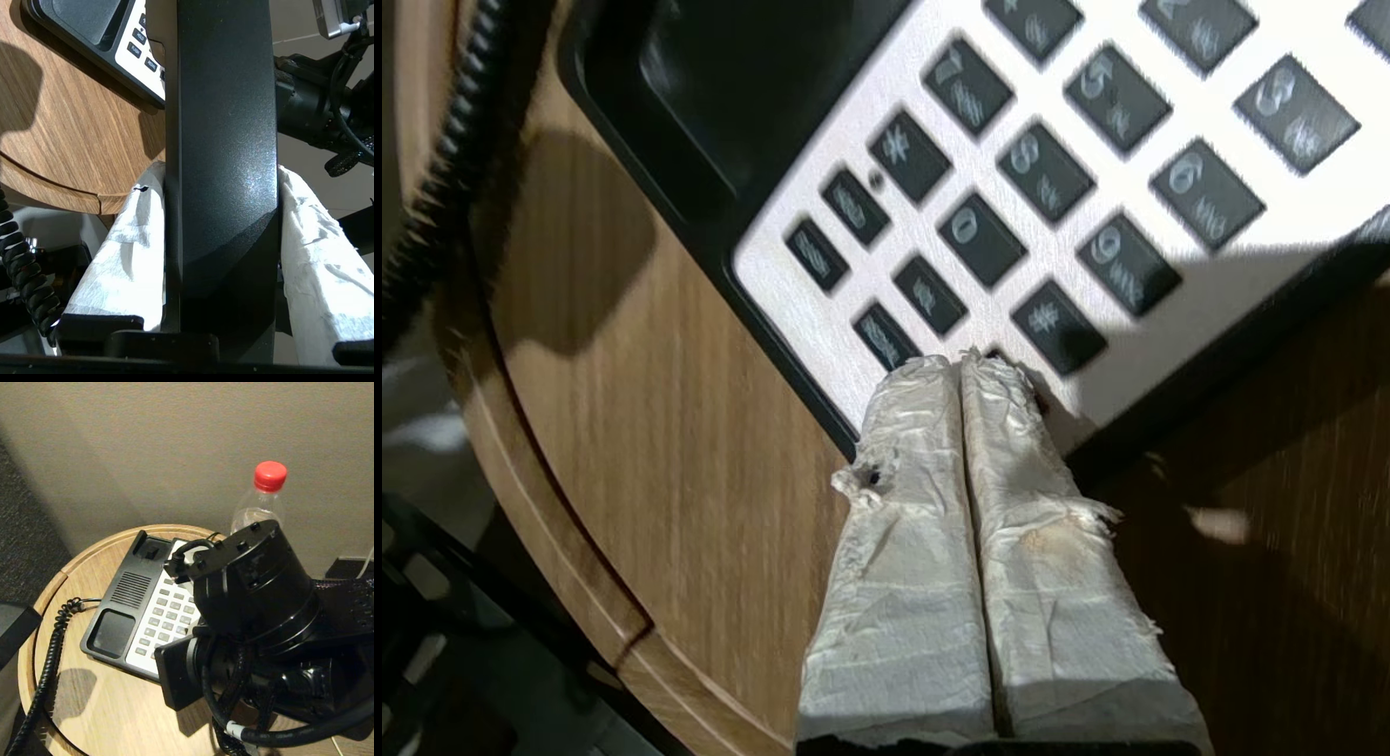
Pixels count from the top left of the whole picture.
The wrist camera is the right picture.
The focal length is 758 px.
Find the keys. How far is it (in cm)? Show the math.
Location: (982, 235)
Opposite edges: (955, 210), (1007, 270)
Apparent size = √((1007 - 955)² + (270 - 210)²) = 79 px
Actual size ≈ 1.4 cm
Depth = focal length · actual size / apparent size = 758 · 1.4 / 79 = 13.4 cm
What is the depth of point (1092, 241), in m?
0.121
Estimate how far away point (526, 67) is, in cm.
21.4
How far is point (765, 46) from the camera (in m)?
0.156
